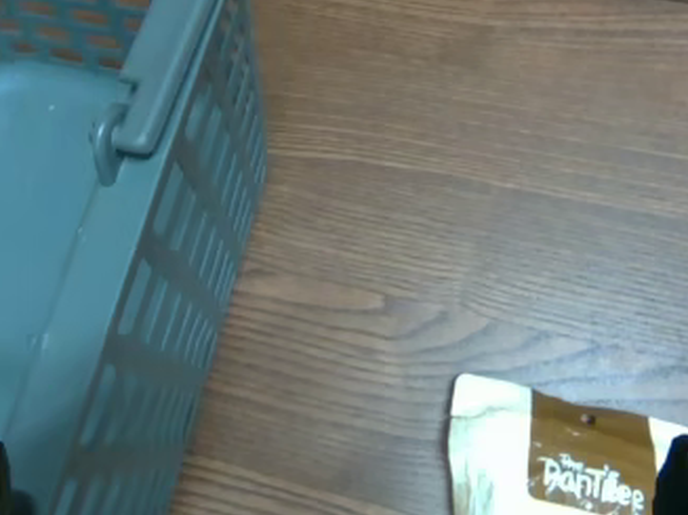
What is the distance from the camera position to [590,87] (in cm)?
46.7

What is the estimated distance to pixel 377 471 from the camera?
1.341 ft

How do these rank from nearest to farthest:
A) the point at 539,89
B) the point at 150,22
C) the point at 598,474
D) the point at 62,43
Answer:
the point at 150,22
the point at 598,474
the point at 62,43
the point at 539,89

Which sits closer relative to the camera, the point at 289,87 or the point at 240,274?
the point at 240,274

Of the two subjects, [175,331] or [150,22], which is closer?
[150,22]

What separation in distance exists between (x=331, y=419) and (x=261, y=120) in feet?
0.599

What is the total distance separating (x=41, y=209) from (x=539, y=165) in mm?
330

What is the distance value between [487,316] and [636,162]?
14.4cm

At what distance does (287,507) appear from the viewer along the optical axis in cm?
40.6

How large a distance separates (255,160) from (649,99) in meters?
0.272

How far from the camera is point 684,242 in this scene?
43.5 cm

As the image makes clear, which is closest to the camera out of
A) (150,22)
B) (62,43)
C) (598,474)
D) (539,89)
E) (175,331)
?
(150,22)

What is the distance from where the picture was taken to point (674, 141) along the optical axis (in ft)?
1.488

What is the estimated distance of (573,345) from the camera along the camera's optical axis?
0.422 metres

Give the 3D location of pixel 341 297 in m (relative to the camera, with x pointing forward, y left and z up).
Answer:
(0.438, 0.002, -0.025)

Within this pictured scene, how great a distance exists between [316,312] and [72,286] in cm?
28.1

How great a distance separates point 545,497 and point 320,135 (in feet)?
0.864

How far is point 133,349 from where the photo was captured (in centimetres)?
23.0

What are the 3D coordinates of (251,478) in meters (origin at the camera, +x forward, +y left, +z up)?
(0.411, 0.056, -0.131)

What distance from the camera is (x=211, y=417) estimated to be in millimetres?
422

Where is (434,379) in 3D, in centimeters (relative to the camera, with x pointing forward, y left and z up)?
(42.1, -5.5, -7.4)

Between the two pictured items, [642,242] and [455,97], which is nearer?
[642,242]

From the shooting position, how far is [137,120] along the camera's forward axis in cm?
16.8
